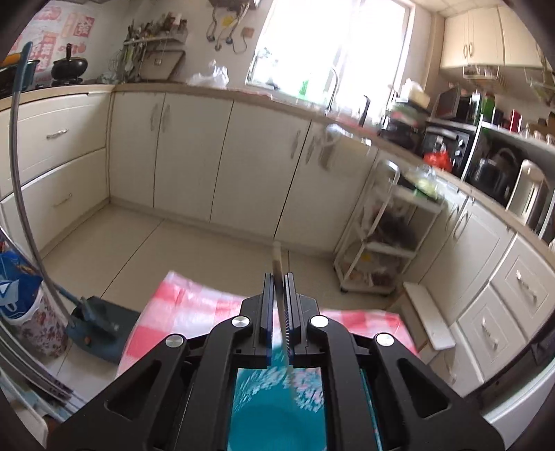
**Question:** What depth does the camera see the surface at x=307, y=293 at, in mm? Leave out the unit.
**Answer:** 1010

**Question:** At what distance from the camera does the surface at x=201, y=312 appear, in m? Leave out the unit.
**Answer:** 0.304

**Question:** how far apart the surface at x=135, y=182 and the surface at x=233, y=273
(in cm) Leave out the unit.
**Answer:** 78.5

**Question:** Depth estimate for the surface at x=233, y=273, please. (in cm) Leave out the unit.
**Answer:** 99.8

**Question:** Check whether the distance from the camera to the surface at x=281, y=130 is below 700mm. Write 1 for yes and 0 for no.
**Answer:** 0

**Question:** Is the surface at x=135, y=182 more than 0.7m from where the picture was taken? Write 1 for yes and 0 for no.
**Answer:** 1

